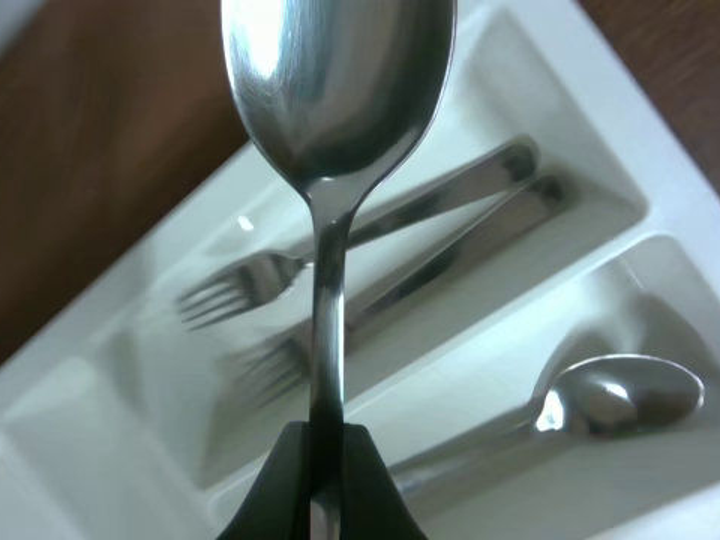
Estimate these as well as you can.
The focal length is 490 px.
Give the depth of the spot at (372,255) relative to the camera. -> 24.9 cm
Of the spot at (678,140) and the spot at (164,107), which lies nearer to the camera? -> the spot at (678,140)
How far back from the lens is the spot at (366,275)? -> 25.1 cm
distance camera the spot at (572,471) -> 24.1 cm
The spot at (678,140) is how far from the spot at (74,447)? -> 35.8 cm
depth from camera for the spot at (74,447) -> 28.2 cm
